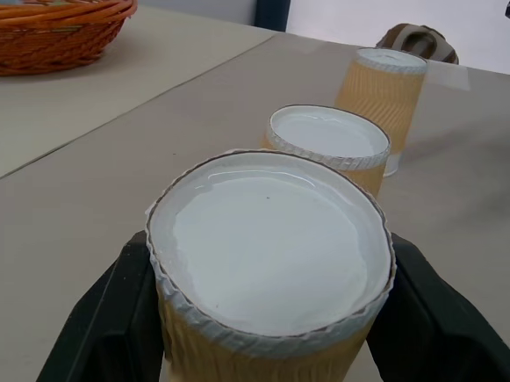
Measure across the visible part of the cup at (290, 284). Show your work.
Real size ≈ 4.6 cm
Edges: (156, 284), (392, 284)
Size in the image = 392 − 156 = 236 px
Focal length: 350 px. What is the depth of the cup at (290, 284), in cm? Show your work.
Distance from the camera = focal length × real size ÷ size in the image = 350 × 4.6 ÷ 236 = 6.8 cm
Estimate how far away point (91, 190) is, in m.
0.230
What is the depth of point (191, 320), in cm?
6.2
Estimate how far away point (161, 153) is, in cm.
27.4
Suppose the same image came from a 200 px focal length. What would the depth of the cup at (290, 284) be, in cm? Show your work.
Distance from the camera = focal length × real size ÷ size in the image = 200 × 4.6 ÷ 236 = 3.9 cm
